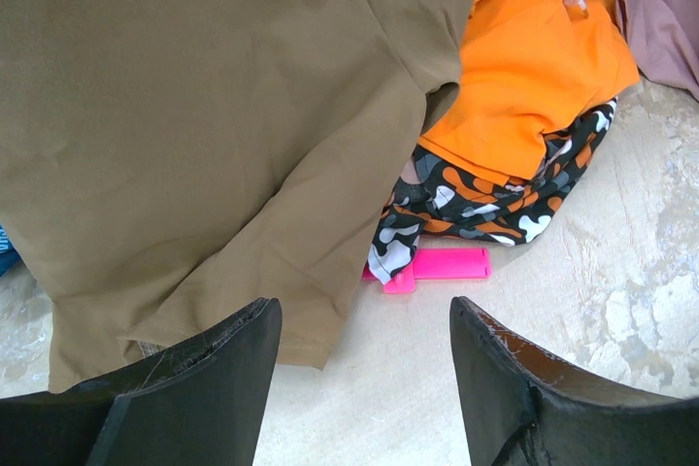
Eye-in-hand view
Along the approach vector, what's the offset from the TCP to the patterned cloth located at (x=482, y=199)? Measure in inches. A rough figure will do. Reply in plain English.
The axial distance from the jaws to the patterned cloth located at (x=482, y=199) is 7 inches.
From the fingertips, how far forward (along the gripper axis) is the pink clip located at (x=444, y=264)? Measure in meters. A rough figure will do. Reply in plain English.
In the gripper's forward direction, the gap from the tips to the pink clip located at (x=444, y=264) measures 0.13 meters.
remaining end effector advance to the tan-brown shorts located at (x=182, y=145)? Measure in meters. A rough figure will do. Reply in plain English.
Depth-wise, along the approach, the tan-brown shorts located at (x=182, y=145) lies in front of the fingers by 0.09 meters.
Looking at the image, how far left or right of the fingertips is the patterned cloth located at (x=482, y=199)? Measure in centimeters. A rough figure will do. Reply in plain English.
The left/right gap between the gripper fingers and the patterned cloth located at (x=482, y=199) measures 9 centimeters to the right.
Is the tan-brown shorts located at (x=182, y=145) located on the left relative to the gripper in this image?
Yes.
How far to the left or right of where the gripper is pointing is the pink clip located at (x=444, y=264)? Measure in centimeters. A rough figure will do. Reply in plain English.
Seen from the wrist camera, the pink clip located at (x=444, y=264) is offset from the fingertips by 6 centimeters to the right.
